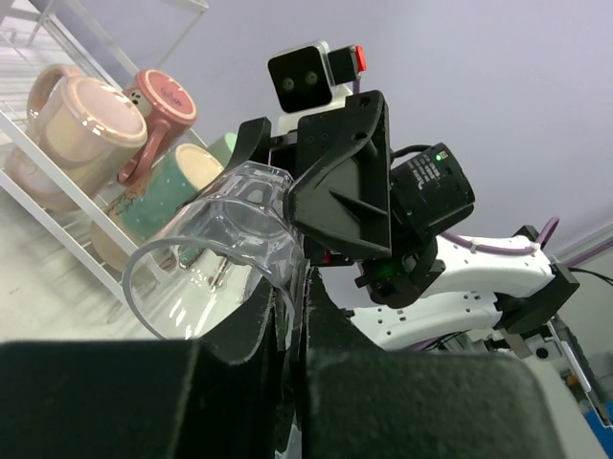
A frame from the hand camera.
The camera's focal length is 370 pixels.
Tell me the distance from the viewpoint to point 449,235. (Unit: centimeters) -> That's 39.8 cm.
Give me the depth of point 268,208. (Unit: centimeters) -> That's 13.8 cm.
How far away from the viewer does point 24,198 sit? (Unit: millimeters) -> 359 mm, roughly.
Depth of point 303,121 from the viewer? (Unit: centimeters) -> Looks like 24.8 cm.
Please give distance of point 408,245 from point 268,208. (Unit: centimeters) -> Roughly 21.5 cm.
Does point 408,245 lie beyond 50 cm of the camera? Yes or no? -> No.
